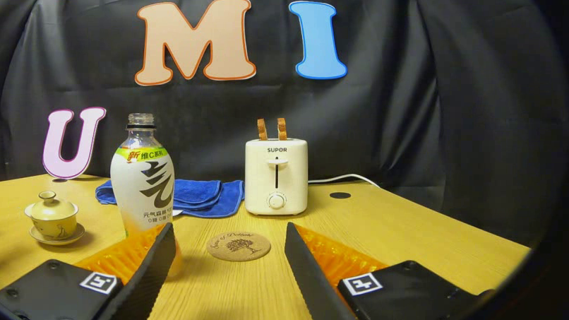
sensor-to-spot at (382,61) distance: 0.625 meters.
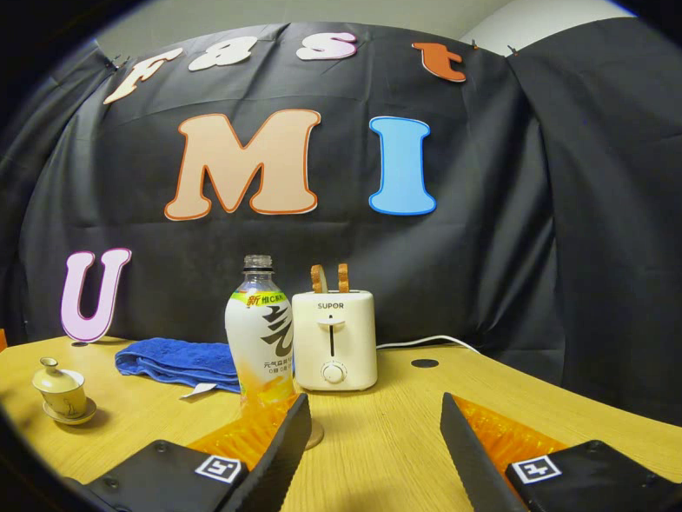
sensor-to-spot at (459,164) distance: 0.657 meters.
